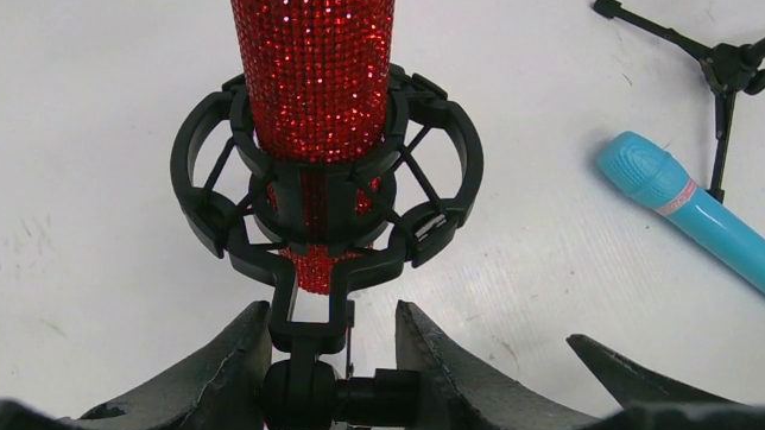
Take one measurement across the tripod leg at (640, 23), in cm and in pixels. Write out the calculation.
Actual size ≈ 10.4 cm
Edges: (595, 1), (705, 56)
Size in the image = √((705 − 595)² + (56 − 1)²) = 123 px
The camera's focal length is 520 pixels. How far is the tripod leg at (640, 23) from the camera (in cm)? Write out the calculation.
Distance from the camera = focal length × actual size ÷ size in the image = 520 × 10.4 ÷ 123 = 44.0 cm
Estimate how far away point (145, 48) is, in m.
0.460
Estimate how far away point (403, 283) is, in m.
0.439
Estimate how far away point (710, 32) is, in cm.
46.3
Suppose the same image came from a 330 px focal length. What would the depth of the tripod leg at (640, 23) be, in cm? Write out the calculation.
Distance from the camera = focal length × actual size ÷ size in the image = 330 × 10.4 ÷ 123 = 27.9 cm
